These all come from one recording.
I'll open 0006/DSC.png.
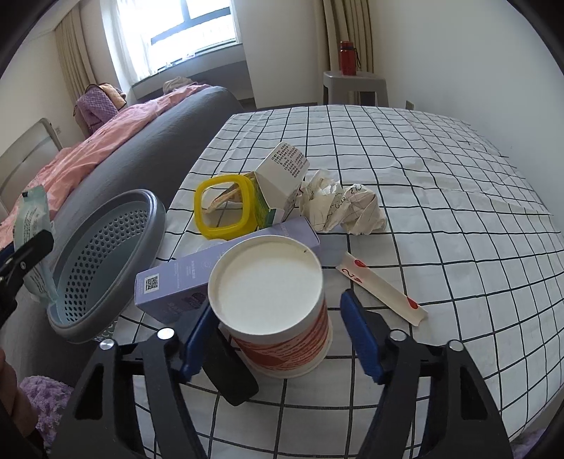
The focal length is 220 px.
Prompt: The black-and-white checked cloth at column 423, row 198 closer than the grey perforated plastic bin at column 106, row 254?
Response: yes

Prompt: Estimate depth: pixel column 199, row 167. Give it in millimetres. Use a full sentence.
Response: The z-distance from the camera to pixel column 199, row 167 is 322 mm.

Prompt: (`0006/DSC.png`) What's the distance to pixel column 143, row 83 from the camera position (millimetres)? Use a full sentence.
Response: From where the picture was taken, pixel column 143, row 83 is about 1618 mm away.

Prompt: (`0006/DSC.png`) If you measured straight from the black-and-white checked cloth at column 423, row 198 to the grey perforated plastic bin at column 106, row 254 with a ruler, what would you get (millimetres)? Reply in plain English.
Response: Straight-line distance, the black-and-white checked cloth at column 423, row 198 to the grey perforated plastic bin at column 106, row 254: 549 mm.

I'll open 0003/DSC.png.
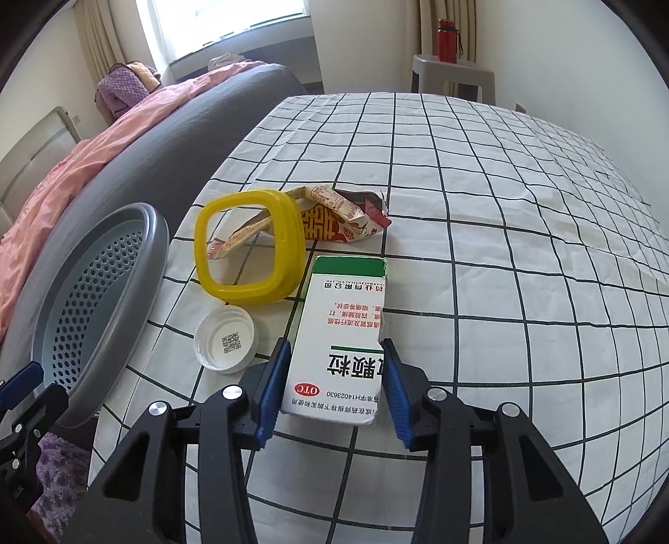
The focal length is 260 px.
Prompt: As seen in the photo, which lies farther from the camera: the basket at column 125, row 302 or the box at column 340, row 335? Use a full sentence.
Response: Checking the basket at column 125, row 302 against the box at column 340, row 335, the farther from the camera turns out to be the basket.

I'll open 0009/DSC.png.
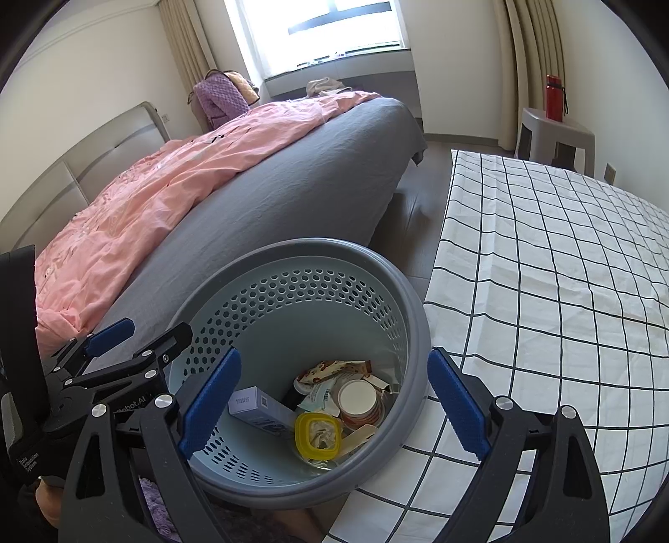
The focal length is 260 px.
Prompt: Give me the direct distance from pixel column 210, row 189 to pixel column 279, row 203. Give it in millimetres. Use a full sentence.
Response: The estimated distance from pixel column 279, row 203 to pixel column 210, row 189 is 151 mm.

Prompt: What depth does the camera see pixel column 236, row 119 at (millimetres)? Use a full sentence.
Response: Measured from the camera, pixel column 236, row 119 is 1006 mm away.

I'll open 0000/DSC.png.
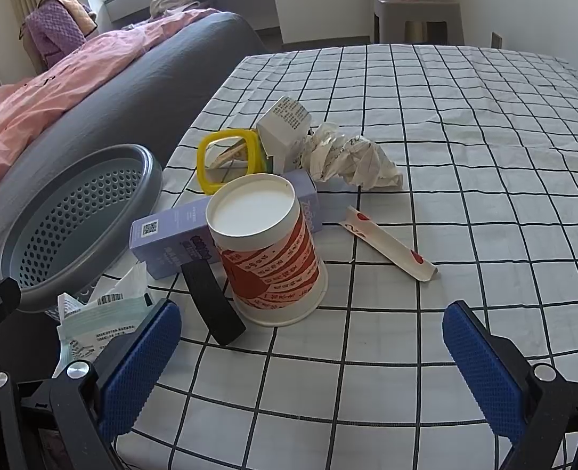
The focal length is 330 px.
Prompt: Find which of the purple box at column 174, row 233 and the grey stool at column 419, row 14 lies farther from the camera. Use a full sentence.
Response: Of the two, the purple box at column 174, row 233 and the grey stool at column 419, row 14, the farther is the grey stool.

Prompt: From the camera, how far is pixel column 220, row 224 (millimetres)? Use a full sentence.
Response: The distance from the camera to pixel column 220, row 224 comes out to 177 mm.

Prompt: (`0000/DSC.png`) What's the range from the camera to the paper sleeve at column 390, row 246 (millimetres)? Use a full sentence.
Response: The paper sleeve at column 390, row 246 sits 230 mm from the camera.

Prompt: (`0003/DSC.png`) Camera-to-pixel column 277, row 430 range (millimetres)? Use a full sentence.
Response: Measured from the camera, pixel column 277, row 430 is 110 mm away.

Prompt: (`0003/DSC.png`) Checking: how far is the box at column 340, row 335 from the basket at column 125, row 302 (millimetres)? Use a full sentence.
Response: Measured in 3D, the distance from the box at column 340, row 335 to the basket at column 125, row 302 is 154 mm.

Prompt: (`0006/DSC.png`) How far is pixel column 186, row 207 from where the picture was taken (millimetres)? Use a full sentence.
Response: Pixel column 186, row 207 has a depth from the camera of 268 mm.

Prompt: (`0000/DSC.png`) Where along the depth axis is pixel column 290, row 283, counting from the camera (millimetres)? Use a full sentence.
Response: The camera is separated from pixel column 290, row 283 by 194 mm.

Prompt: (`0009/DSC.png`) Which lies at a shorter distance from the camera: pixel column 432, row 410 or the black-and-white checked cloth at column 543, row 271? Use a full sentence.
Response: Comparing how far pixel column 432, row 410 and the black-and-white checked cloth at column 543, row 271 are from the camera, the nearer is pixel column 432, row 410.

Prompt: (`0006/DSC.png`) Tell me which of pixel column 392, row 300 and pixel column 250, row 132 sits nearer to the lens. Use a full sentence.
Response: When pixel column 392, row 300 and pixel column 250, row 132 are compared by distance to the camera, the closer is pixel column 392, row 300.

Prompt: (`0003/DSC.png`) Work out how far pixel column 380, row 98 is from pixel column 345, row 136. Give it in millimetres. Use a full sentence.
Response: As the crow flies, pixel column 380, row 98 to pixel column 345, row 136 is 177 mm.

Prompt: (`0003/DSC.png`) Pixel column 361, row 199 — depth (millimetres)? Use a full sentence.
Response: Pixel column 361, row 199 appears at a camera distance of 148 mm.

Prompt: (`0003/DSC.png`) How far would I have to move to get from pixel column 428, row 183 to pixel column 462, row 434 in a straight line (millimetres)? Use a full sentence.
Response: As the crow flies, pixel column 428, row 183 to pixel column 462, row 434 is 198 mm.

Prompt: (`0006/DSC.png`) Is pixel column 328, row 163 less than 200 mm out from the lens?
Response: no

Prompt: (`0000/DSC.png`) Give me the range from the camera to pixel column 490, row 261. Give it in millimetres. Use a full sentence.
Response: Pixel column 490, row 261 is at a depth of 211 mm.

